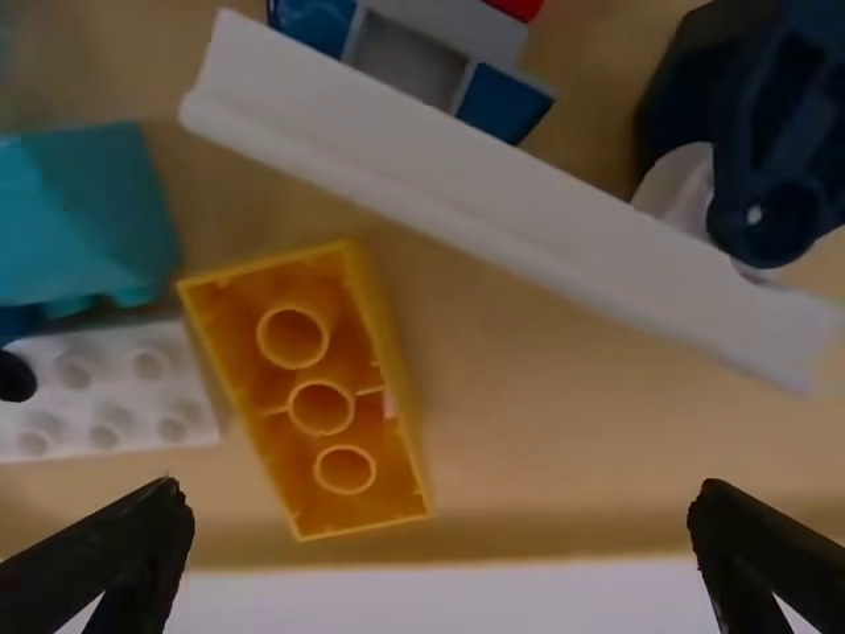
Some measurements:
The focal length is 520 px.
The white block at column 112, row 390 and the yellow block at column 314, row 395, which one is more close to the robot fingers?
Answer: The yellow block
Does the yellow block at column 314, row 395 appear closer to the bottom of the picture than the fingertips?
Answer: No
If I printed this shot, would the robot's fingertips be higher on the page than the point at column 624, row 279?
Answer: No
